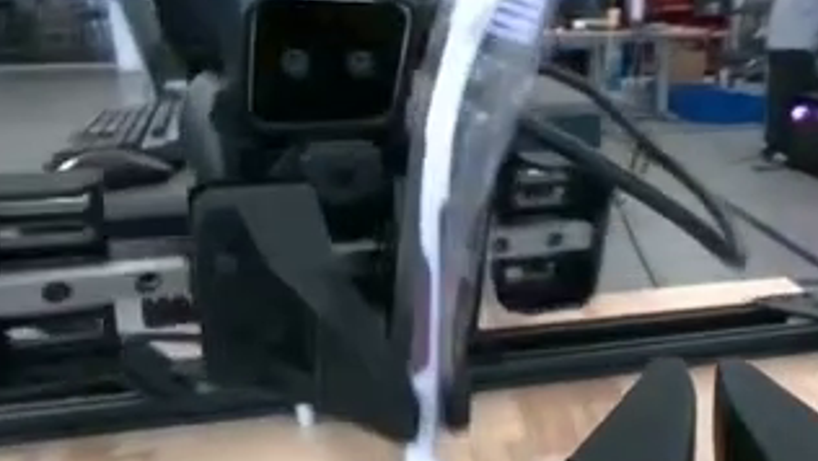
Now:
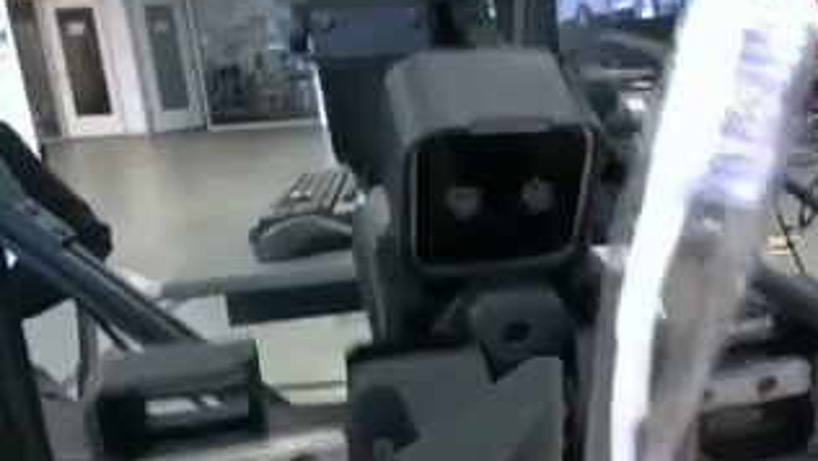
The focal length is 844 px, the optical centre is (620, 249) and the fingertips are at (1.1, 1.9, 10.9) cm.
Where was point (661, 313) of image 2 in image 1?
[459, 122]
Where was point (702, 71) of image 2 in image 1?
out of view
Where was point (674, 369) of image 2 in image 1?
[470, 162]
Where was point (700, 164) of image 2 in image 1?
[487, 5]
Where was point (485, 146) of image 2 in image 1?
[314, 13]
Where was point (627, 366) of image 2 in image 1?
[433, 161]
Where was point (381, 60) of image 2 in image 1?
out of view
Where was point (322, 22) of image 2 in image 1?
out of view
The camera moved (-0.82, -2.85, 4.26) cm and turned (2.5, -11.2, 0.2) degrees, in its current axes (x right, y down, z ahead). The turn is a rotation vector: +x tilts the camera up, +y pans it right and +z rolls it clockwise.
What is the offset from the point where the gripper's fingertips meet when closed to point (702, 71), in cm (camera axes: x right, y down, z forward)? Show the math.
Match in image 1: out of view, so can't triangulate
Depth ~ 11.6 cm
Right of the camera = (x - centre x) * depth / focal length = (702 - 620) * 11.6 / 844 = 1.1 cm
Down from the camera = (y - centre y) * depth / focal length = (71 - 249) * 11.6 / 844 = -2.4 cm
From the fingertips = (right, down, depth) - fingertips = (1.1, -2.4, 11.6) - (1.1, 1.9, 10.9) = (0.0, -4.3, 0.7) cm
Is that point where the fingertips would close? no
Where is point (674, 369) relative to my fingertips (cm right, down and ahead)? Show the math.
Match in image 1: (470, 162)
Lens distortion: small
Corrected for the turn = (470, 162) rotated by (-2.5, 11.2, -0.2) degrees = (637, 200)
Disparity in y = 200 - 369 = -169 px
Pixels from centre = 200 - 249 = -49 px
Depth = (focal length * move down - pixels from centre * move ahead) / disparity = (844 * (-2.85) - (-49) * 4.26) / (-169) = (-2405.4 - (-208.74)) / (-169) = -2196.66 / (-169) = 13.0 cm
Right of the camera = (x - centre x) * depth / focal length = (674 - 620) * 13.0 / 844 = 0.8 cm
Down from the camera = (y - centre y) * depth / focal length = (369 - 249) * 13.0 / 844 = 1.8 cm
From the fingertips = (right, down, depth) - fingertips = (0.8, 1.8, 13.0) - (1.1, 1.9, 10.9) = (-0.3, -0.1, 2.1) cm
Is that point where the fingertips would close? no
